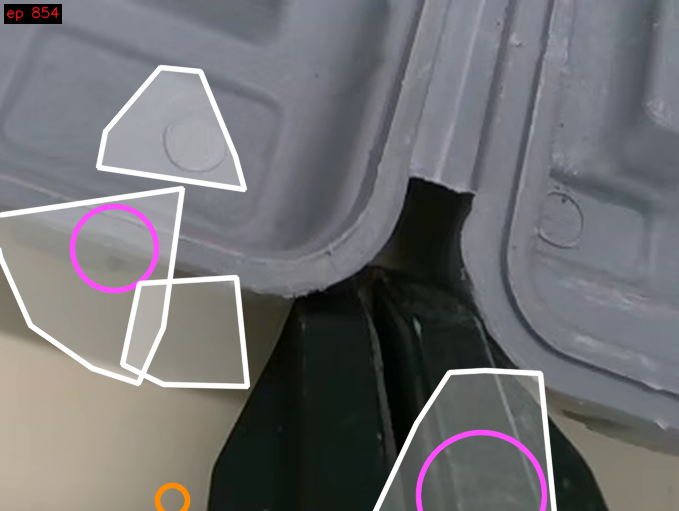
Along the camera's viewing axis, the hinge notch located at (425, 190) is 91 mm out.
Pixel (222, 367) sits 98 mm from the camera.
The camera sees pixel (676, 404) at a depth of 89 mm.
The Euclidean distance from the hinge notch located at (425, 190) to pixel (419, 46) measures 17 mm.
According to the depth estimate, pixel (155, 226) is 76 mm from the camera.
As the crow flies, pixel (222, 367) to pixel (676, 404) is 54 mm.
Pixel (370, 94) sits 92 mm from the camera.
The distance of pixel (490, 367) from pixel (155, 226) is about 36 mm.
